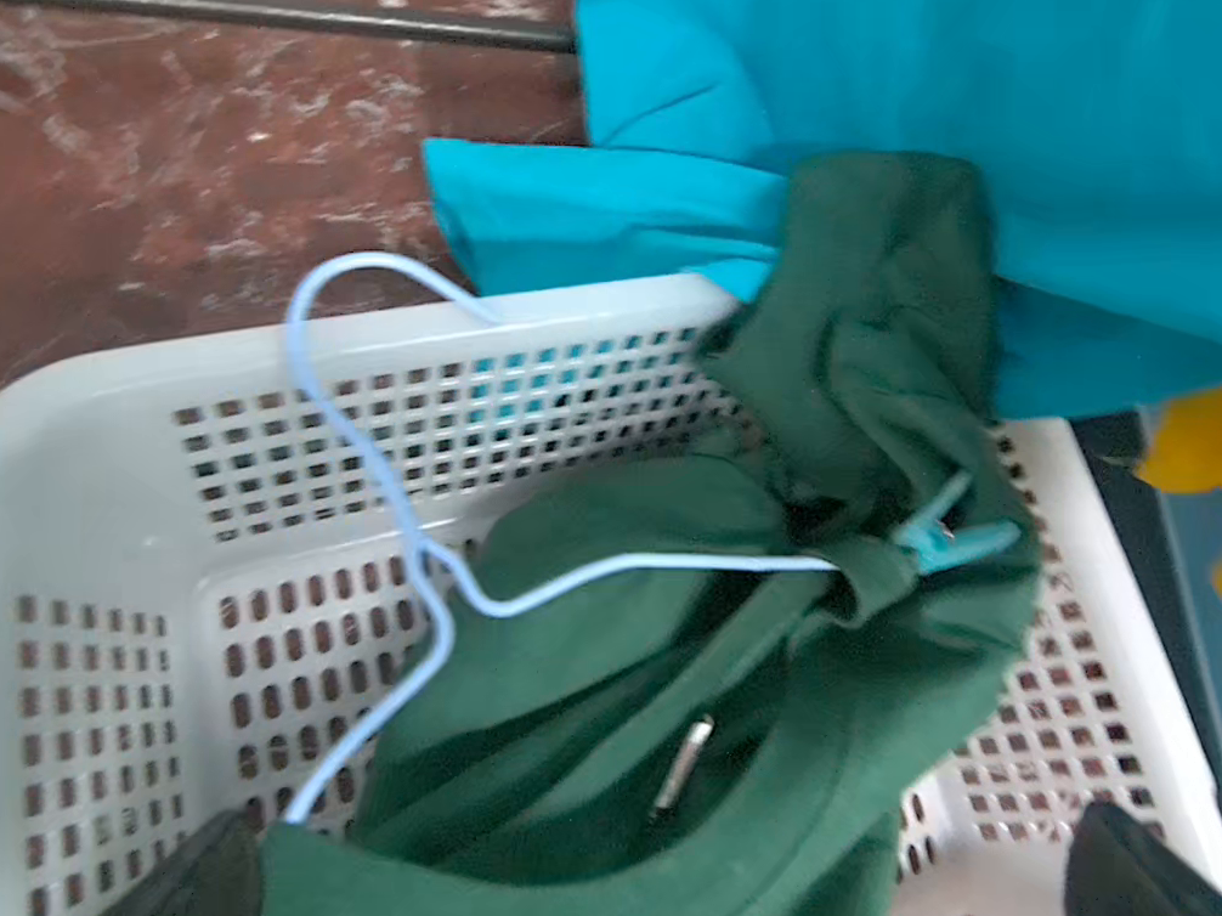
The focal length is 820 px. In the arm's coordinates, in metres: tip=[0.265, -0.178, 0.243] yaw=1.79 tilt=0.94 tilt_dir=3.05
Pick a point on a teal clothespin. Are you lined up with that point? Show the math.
Teal clothespin: at (949, 541)
Going straight down, the gripper lands at: (435, 788)
Error right in the image ≈ 0.157 m
Error up in the image ≈ 0.072 m
Image right, in the arm's axes = (cos(yaw), sin(yaw)) = (cos(1.79), sin(1.79)) = (-0.217, 0.976)
Image up, in the arm's axes = (-sin(yaw), cos(yaw)) = (-0.976, -0.217)
Move = error right · image right + error up · image up = 0.157 · (-0.217, 0.976) + 0.072 · (-0.976, -0.217) = (-0.104, 0.138) m
New position = tip + move = (0.265, -0.178) + (-0.104, 0.138) = (0.161, -0.040) m
Length of the move = √((-0.104)² + 0.138²) = 0.173 m
Lined up (within 0.02 m)? 0.173 ≥ 0.02, so no
